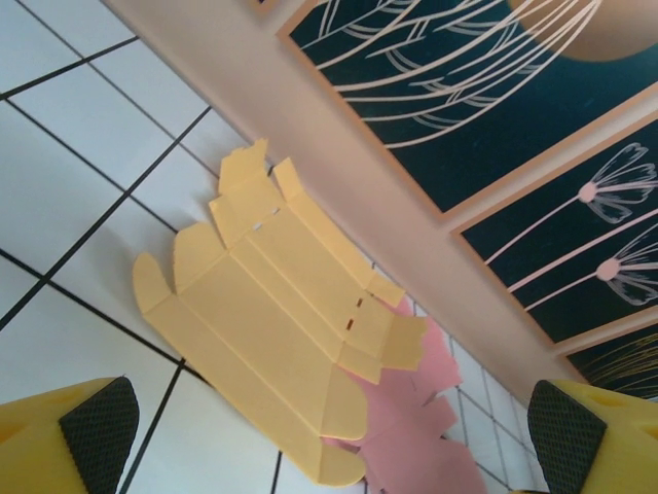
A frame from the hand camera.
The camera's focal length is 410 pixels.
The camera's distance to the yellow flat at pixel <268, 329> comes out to 355 mm.
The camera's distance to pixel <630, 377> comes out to 749 mm.
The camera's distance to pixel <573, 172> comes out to 520 mm.
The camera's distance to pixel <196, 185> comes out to 386 mm.
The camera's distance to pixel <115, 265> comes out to 280 mm.
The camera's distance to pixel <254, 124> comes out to 519 mm.
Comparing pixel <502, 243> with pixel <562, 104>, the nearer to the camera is pixel <562, 104>.
